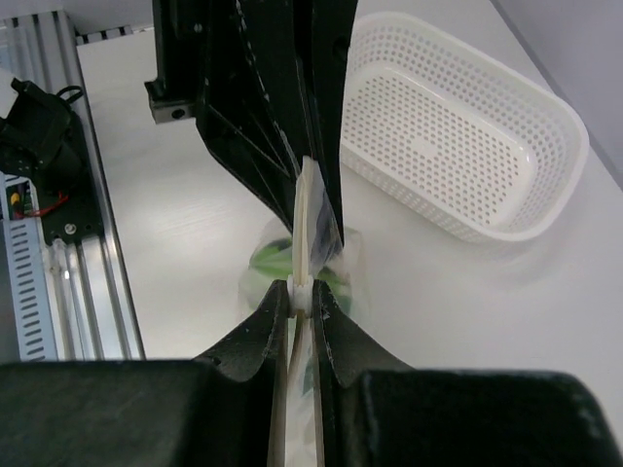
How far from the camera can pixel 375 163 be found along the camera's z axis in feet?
1.488

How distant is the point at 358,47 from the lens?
1.832ft

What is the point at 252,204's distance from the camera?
20.44 inches

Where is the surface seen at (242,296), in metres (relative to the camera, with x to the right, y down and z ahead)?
(-0.084, 0.073, 0.469)

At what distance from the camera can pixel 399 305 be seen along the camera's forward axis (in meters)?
0.483

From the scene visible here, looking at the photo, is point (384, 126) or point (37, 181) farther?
point (384, 126)

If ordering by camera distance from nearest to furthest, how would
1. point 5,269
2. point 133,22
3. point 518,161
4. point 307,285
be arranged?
point 307,285
point 5,269
point 518,161
point 133,22

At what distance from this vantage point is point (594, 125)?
59.9cm

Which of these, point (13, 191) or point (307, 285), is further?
point (13, 191)

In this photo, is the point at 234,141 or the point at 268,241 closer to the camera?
the point at 234,141

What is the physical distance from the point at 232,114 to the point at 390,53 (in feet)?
1.678

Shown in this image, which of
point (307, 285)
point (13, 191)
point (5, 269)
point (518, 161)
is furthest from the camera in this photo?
point (518, 161)

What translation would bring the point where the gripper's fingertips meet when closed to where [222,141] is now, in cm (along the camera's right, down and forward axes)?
(-3.7, -6.3, 2.3)

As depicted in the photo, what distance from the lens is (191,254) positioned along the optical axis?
1.612 feet

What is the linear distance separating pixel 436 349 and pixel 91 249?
453 millimetres

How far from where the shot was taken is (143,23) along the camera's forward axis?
67.2cm

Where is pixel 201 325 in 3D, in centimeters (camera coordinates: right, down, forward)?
(-13.3, 10.8, 46.2)

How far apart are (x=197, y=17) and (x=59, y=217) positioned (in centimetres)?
46.1

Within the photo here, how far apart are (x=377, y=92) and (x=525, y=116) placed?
0.216 m

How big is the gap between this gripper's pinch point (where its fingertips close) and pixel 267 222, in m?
0.369

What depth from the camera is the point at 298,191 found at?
0.461 ft

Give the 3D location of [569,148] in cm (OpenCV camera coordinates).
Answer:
(34.0, -11.6, 49.6)

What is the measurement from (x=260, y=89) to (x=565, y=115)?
0.525 m

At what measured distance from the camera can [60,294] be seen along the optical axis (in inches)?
18.25

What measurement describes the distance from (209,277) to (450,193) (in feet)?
1.144

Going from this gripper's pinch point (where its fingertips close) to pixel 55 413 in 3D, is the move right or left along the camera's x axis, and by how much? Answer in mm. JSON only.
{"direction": "left", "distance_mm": 17}

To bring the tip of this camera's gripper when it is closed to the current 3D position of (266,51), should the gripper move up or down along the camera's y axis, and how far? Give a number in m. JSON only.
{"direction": "up", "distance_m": 0.080}
